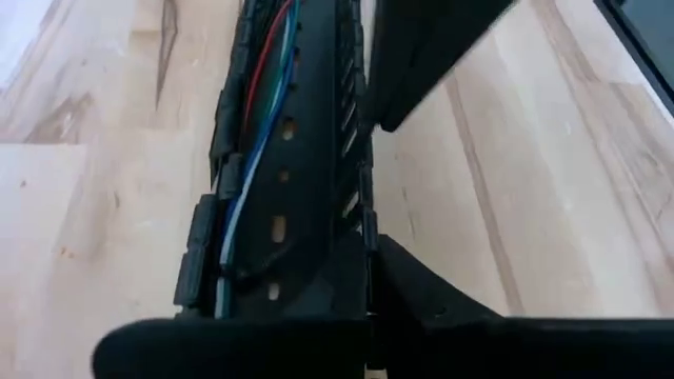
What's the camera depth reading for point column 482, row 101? 19.4 cm
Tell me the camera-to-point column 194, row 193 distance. 14.6 cm
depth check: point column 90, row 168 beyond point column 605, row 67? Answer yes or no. no
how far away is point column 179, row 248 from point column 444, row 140 13.4 cm
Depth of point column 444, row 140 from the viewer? 17.6 cm
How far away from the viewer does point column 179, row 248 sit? 13.4 cm
